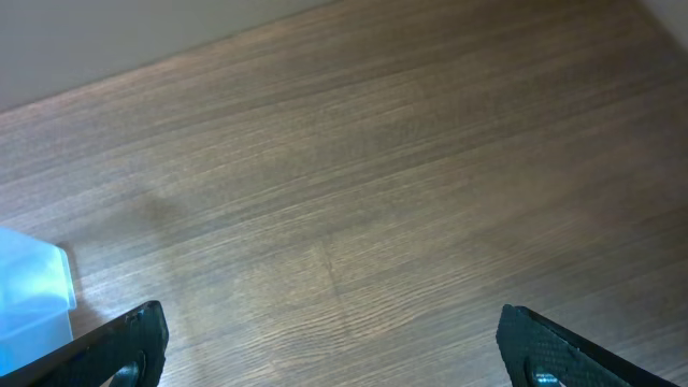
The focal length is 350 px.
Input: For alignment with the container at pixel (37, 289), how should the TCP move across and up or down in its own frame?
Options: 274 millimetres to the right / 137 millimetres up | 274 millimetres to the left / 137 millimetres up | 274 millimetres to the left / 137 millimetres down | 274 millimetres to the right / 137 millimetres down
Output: 274 millimetres to the left / 137 millimetres down
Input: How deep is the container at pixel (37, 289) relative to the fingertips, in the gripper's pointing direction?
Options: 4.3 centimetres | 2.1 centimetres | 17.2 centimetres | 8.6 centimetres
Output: 17.2 centimetres
